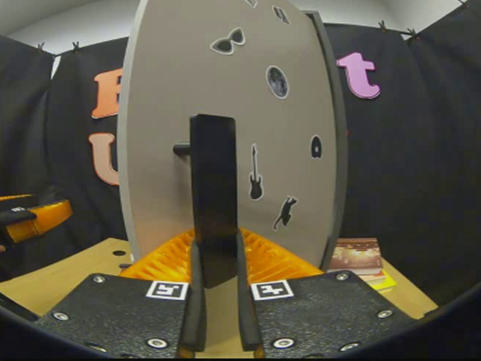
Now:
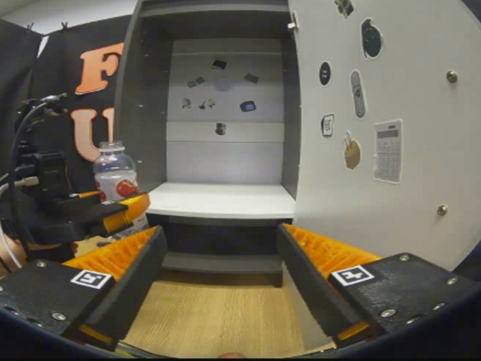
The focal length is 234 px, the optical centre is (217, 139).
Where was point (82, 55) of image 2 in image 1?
[96, 77]
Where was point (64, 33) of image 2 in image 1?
[76, 53]
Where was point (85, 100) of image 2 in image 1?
[102, 124]
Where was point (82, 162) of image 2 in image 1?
[99, 184]
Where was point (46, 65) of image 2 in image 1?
[60, 88]
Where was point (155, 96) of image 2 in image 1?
hidden
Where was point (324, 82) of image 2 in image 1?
moved
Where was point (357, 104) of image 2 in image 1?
moved
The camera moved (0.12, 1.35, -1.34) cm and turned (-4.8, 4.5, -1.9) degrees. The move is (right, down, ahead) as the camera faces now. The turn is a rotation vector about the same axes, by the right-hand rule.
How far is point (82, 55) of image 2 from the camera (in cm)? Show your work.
In image 1: (96, 77)
Lens distortion: too large to triangulate
Estimated depth ≈ 78.8 cm
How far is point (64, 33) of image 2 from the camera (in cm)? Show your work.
In image 1: (76, 53)
Lens distortion: too large to triangulate
Estimated depth ≈ 77.5 cm
